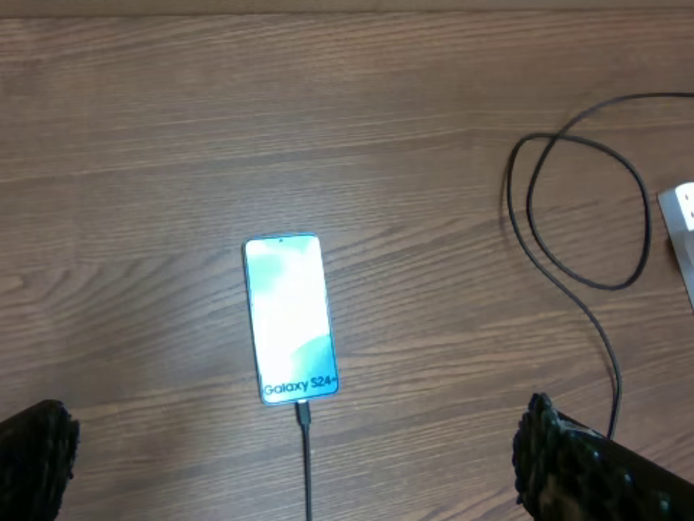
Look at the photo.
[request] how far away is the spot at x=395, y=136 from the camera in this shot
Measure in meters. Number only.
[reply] 0.530
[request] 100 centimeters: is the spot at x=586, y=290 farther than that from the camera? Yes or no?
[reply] No.
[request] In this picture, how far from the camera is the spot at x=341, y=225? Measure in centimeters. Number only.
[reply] 49.2
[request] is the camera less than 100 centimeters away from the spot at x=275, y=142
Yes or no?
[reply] Yes.
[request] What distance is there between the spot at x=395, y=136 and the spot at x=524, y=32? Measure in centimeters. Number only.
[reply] 24.1
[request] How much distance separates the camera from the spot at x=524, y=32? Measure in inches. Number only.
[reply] 24.1
